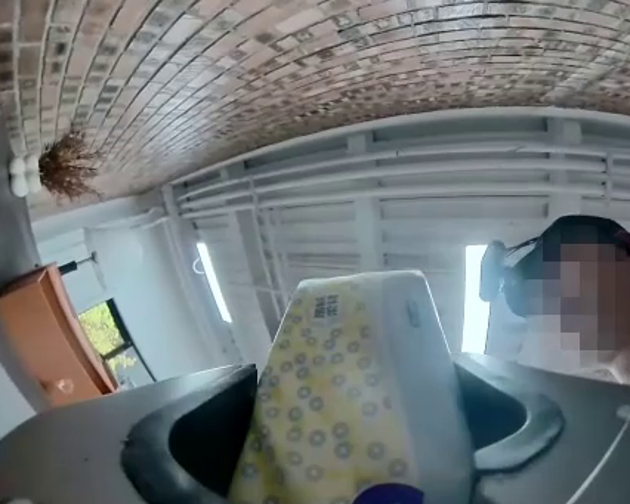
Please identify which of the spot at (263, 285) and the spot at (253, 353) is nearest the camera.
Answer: the spot at (263, 285)
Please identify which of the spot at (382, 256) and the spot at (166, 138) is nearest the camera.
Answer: the spot at (166, 138)
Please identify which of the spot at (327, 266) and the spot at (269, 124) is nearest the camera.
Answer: the spot at (269, 124)
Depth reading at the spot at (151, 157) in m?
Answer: roughly 1.20m
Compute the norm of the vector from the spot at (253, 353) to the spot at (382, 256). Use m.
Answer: roughly 2.64m
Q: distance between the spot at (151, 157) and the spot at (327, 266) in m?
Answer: roughly 1.76m
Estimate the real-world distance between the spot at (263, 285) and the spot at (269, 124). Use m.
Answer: roughly 2.00m
